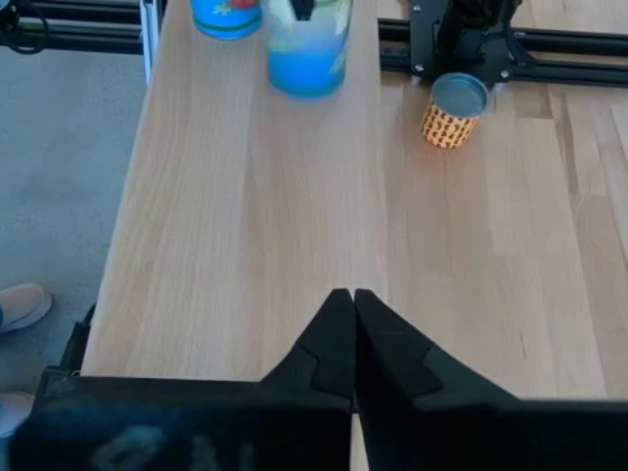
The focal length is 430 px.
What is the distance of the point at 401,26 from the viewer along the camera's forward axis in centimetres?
56.3

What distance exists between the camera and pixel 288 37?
289 millimetres

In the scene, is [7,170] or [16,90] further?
[16,90]

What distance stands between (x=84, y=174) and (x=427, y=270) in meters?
1.31

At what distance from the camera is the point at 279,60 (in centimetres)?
31.5

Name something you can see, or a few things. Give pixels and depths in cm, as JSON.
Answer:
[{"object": "yellow-patterned can", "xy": [455, 110], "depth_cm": 46.6}, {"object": "pale-wood panel", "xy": [259, 236], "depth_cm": 30.3}, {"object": "blue can", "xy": [310, 52], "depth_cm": 30.0}]

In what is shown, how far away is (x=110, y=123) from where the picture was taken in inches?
58.05

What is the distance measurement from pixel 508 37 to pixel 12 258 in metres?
1.41

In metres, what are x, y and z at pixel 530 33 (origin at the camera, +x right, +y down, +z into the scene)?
(0.290, -0.271, 0.562)

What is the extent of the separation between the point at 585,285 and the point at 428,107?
0.26 m

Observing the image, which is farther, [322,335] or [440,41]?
[440,41]

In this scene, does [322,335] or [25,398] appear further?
[25,398]

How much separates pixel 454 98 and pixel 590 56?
0.25 meters

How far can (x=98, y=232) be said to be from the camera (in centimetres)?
131.0

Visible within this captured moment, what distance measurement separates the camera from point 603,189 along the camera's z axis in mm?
493

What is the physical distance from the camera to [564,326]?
43.0 cm

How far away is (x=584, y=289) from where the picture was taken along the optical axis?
17.52 inches

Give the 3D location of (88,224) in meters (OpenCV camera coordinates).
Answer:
(-0.708, -0.035, 1.322)
